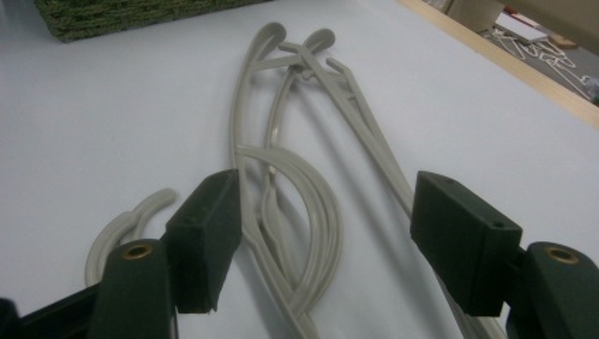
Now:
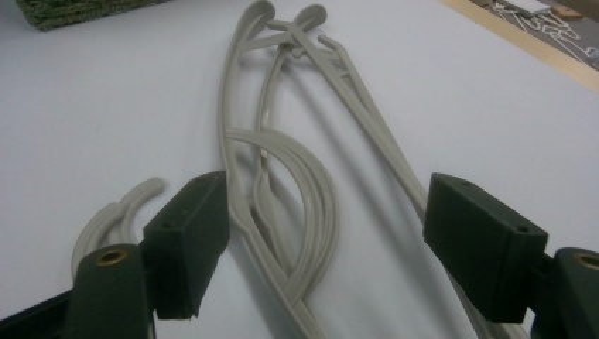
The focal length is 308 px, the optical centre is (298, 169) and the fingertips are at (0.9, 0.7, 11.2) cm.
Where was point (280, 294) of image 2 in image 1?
[285, 307]
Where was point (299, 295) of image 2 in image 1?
[303, 309]
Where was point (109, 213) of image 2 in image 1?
[122, 222]
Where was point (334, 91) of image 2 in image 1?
[340, 112]
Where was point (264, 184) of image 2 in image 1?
[272, 200]
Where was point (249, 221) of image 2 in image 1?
[257, 235]
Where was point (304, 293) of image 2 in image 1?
[307, 306]
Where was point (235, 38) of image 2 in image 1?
[248, 57]
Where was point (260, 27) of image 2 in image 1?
[272, 47]
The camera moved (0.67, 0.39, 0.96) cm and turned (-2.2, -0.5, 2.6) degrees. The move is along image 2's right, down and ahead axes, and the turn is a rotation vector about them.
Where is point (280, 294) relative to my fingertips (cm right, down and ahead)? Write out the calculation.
Match in image 1: (285, 307)
Lens distortion: small
With the camera's turn undone = (285, 307) rotated by (2.2, 0.5, -2.6) degrees = (294, 293)
Parallax in x = 294 - 280 = 14 px
Pixels from centre = 294 - 298 = -4 px
Depth = (focal length * move right - pixels from centre * move ahead) / parallax = (308 * 0.67 - (-4) * 0.96) / 14 = (206.36 - (-3.84)) / 14 = 210.2 / 14 = 15.0 cm
Right of the camera = (x - centre x) * depth / focal length = (280 - 298) * 15.0 / 308 = -0.9 cm
Down from the camera = (y - centre y) * depth / focal length = (294 - 169) * 15.0 / 308 = 6.1 cm
From the fingertips = (right, down, depth) - fingertips = (-0.9, 6.1, 15.0) - (0.9, 0.7, 11.2) = (-1.8, 5.4, 3.8) cm
Between the fingers? no
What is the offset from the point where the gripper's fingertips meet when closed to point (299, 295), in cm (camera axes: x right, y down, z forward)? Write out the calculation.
Match in image 1: (303, 309)
Lens distortion: small, but the point shifts too little to triangulate reliably
Estimated depth ≈ 16.2 cm
Right of the camera = (x - centre x) * depth / focal length = (299 - 298) * 16.2 / 308 = 0.1 cm
Down from the camera = (y - centre y) * depth / focal length = (295 - 169) * 16.2 / 308 = 6.6 cm
From the fingertips = (right, down, depth) - fingertips = (0.1, 6.6, 16.2) - (0.9, 0.7, 11.2) = (-0.8, 5.9, 5.0) cm
Between the fingers? no
